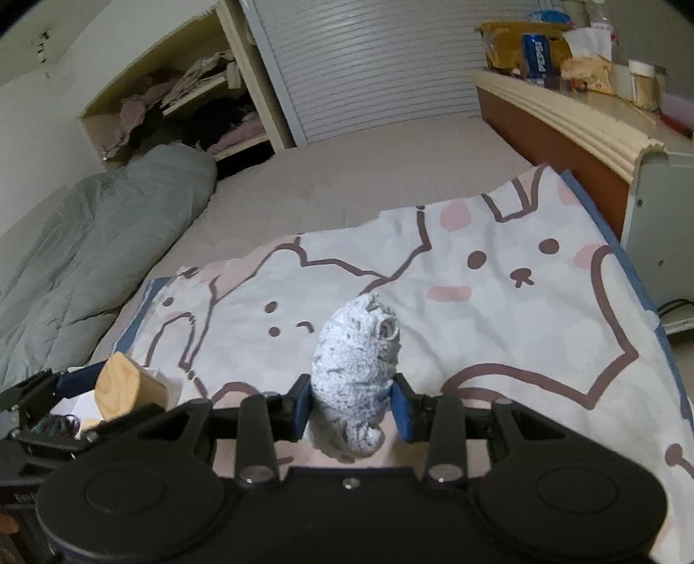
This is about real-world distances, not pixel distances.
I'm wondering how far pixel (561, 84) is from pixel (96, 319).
Somewhere around 104.0 cm.
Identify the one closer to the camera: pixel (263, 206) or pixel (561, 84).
Pixel (561, 84), it seems.
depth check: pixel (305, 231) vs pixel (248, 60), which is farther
Pixel (248, 60) is further.
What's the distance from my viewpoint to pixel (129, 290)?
Looks like 63.5 cm.
